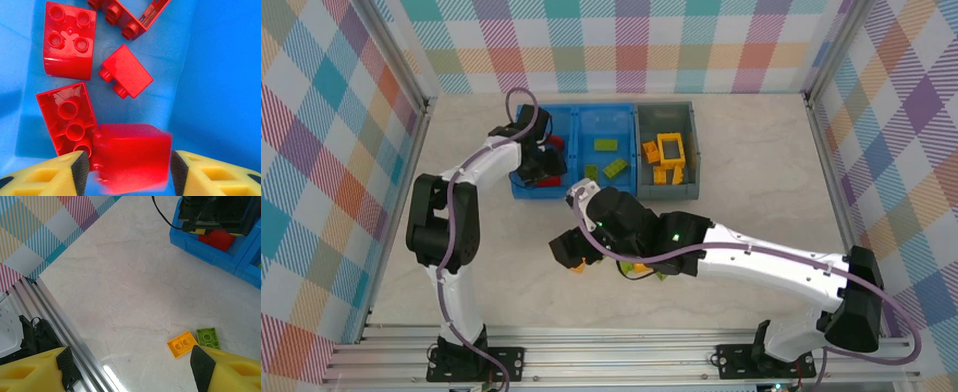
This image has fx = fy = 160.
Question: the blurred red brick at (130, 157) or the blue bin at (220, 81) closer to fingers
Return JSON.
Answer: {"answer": "blurred red brick"}

